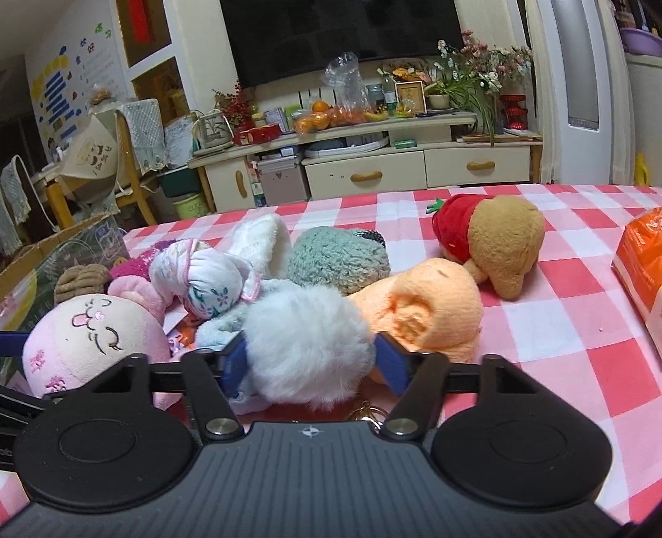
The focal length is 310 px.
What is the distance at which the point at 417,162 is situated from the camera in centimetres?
124.5

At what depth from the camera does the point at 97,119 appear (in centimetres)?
115.8

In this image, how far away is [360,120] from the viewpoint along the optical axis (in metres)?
1.244

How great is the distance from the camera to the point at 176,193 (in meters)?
1.701

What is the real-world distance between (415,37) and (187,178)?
1.433 m

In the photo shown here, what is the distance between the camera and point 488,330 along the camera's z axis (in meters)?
0.205

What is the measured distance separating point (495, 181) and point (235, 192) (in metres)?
1.283

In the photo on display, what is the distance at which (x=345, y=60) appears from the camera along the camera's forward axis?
117.1 cm

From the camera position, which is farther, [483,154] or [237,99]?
[237,99]

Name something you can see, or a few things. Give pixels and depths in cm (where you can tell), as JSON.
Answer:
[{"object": "white fluffy toy", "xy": [306, 347]}, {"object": "orange roll", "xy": [426, 311]}, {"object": "checked tablecloth", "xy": [558, 298], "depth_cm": 20.7}]

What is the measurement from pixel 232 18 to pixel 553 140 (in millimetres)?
1699

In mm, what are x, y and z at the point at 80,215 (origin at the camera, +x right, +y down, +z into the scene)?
(-1375, -295, 1403)

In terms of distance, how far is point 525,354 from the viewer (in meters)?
0.176

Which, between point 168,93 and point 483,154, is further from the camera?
point 168,93

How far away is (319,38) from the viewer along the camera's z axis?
1.231 m

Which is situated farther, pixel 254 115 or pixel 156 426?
pixel 254 115

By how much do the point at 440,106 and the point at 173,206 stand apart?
163.9 cm

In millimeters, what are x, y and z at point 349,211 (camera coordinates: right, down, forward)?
(48, -80, 447)
